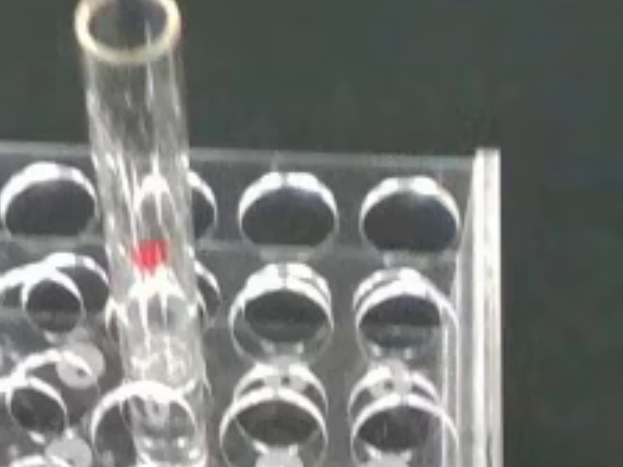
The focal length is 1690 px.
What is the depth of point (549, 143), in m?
0.430
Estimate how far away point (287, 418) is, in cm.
33.8
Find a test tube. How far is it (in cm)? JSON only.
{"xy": [129, 26], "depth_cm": 26.2}
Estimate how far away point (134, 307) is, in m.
0.312
